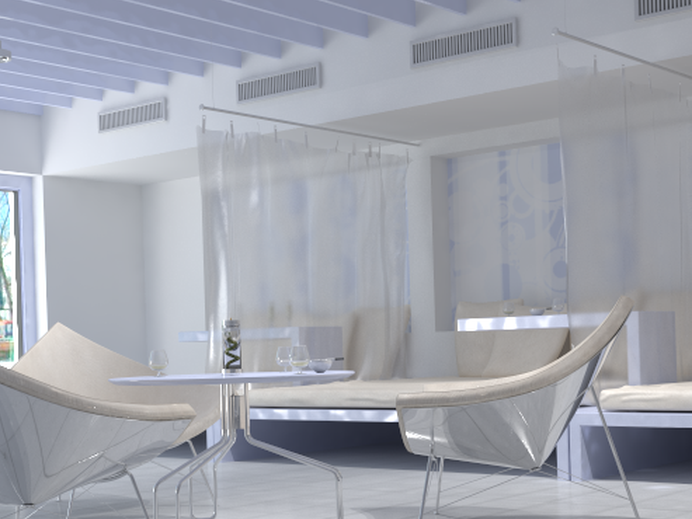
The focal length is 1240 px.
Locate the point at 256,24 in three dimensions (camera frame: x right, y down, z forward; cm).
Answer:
(-52, -135, 730)

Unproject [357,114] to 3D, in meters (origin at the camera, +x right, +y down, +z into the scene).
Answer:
(0.07, -0.87, 7.58)

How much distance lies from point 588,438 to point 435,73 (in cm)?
261

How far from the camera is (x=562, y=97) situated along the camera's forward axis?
555 centimetres

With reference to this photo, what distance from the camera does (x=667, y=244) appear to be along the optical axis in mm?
6320

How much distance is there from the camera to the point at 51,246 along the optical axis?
952 cm

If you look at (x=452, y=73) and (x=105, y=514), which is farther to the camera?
(x=452, y=73)

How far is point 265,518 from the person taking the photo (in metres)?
4.48

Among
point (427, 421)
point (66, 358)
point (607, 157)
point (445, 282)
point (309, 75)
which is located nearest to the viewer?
point (427, 421)

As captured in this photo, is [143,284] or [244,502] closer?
[244,502]

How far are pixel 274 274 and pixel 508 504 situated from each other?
2930 mm

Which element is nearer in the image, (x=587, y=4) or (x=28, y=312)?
(x=587, y=4)

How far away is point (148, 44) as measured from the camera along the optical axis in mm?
7580

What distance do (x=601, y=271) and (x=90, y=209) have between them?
5.22 meters

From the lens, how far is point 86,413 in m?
3.21

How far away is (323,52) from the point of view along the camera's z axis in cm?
776

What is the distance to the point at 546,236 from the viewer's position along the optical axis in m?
8.09

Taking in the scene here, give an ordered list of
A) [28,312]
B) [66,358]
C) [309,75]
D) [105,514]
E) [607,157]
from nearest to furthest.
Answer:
[105,514] < [66,358] < [607,157] < [309,75] < [28,312]

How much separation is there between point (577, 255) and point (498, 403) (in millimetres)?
2027

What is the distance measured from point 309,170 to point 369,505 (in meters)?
3.24

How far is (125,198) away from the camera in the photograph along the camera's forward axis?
1014 centimetres

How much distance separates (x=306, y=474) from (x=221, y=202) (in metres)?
1.75

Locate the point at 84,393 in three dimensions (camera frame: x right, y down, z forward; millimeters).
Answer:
(-1078, 553, 5088)
